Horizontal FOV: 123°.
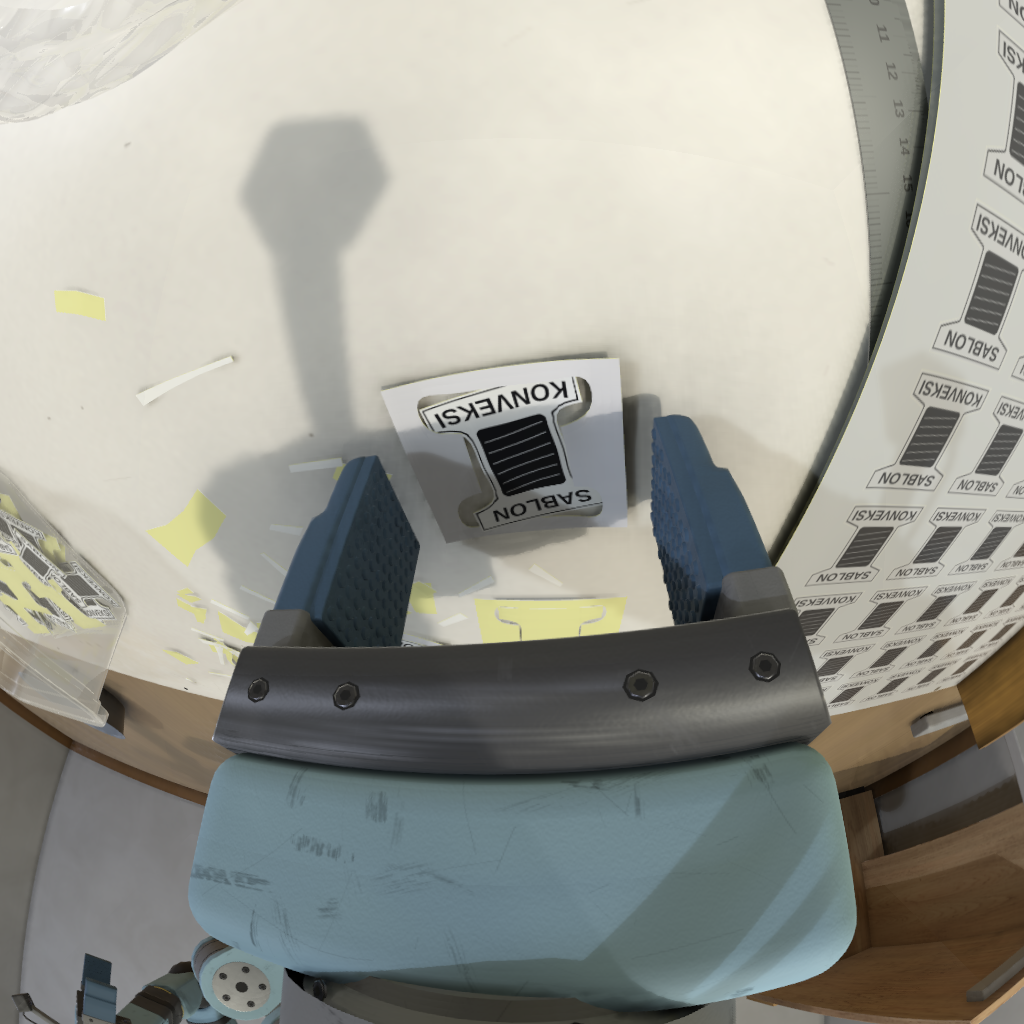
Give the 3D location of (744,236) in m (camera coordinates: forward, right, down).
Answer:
(0.089, 0.054, -0.064)

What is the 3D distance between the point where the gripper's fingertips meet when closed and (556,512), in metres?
0.03

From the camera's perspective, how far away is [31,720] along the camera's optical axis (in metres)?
1.50

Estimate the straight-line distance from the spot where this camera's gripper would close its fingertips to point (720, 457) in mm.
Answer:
62

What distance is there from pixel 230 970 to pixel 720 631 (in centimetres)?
85.6

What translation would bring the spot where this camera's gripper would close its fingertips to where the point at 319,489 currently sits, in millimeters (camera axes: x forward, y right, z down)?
(19, -67, -1)

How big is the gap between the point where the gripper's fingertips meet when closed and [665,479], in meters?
0.04

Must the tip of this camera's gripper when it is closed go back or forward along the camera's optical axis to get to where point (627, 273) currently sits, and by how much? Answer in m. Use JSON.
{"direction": "back", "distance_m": 0.032}

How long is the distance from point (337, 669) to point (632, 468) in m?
0.10

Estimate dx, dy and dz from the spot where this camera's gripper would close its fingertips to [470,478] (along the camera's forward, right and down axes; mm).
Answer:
(13, -16, -4)

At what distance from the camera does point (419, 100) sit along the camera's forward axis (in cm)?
7.1

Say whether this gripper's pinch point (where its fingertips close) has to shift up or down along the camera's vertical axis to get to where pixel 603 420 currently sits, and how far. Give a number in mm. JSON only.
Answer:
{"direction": "up", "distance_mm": 18}

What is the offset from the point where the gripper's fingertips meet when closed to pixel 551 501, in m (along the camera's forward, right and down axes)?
(0.019, 0.010, 0.003)

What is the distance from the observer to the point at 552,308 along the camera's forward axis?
106mm

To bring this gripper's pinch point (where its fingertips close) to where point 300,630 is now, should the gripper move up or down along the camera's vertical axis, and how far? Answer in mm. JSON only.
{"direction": "down", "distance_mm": 29}

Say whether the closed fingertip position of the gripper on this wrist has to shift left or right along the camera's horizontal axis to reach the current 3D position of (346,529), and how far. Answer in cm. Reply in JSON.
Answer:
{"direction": "left", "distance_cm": 4.1}

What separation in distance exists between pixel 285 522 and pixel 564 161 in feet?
0.48

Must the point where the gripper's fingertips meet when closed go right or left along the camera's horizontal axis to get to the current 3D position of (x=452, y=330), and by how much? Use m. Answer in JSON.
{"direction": "left", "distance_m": 0.018}

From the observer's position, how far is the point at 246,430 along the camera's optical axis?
0.435 ft

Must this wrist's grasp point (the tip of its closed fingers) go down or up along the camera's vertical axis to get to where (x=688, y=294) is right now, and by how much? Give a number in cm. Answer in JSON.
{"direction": "up", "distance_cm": 4.6}
